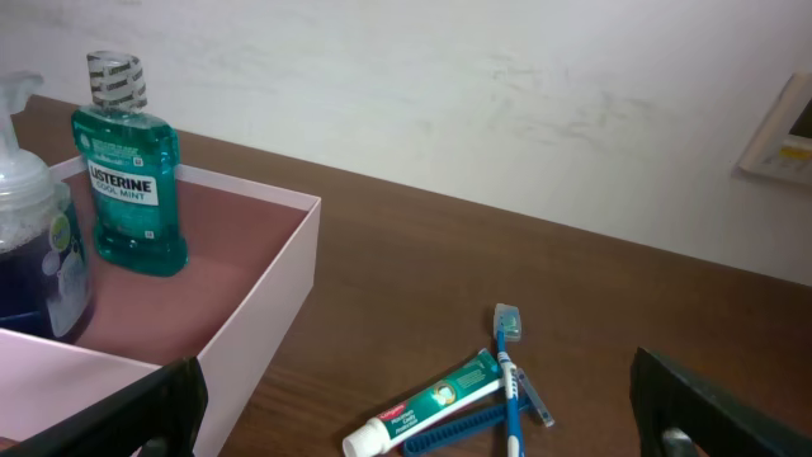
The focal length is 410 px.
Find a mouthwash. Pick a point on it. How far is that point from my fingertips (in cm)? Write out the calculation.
Where the fingertips would meet: pixel (401, 378), depth ≈ 9.5 cm
Mouthwash: pixel (127, 178), depth ≈ 30.7 cm
Ahead = object depth − fingertip depth = 30.7 − 9.5 = 21.2 cm
Right of the fingertips ≈ -20.7 cm
Down from the fingertips ≈ -7.2 cm
Total distance = √(ahead² + right² + down²) = √(21.2² + (-20.7)² + (-7.2)²) = 30.5 cm
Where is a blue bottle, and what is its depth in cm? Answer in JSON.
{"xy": [31, 259], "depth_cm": 23.3}
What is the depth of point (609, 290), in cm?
48.8
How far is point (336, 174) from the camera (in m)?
0.628
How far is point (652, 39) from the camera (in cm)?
49.9
